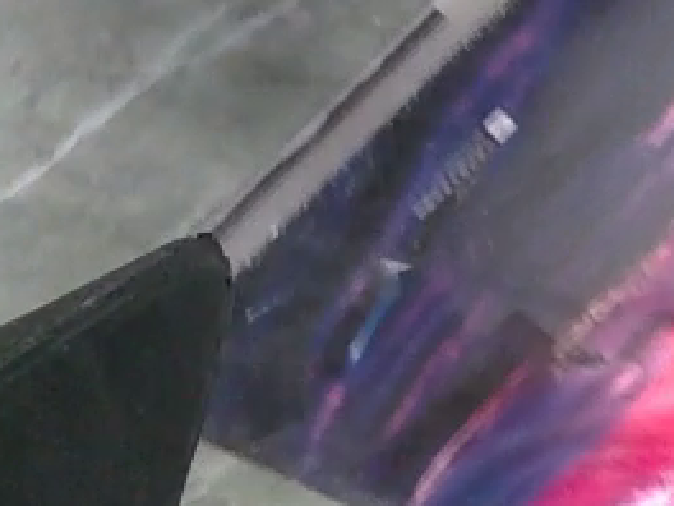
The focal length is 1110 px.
Input: what depth is the point at (473,129) at
Roughly is fine.
Output: Roughly 187 mm from the viewpoint.
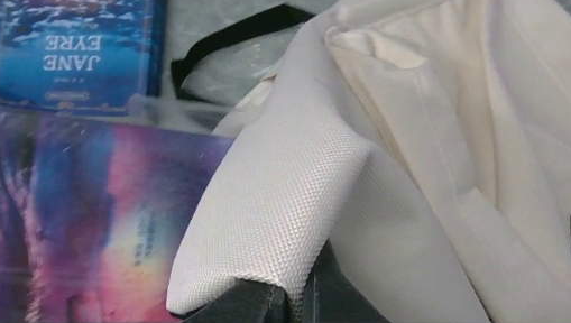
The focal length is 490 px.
Input: what depth is the point at (485,112) at
Roughly is fine.
Output: Roughly 332 mm from the viewpoint.
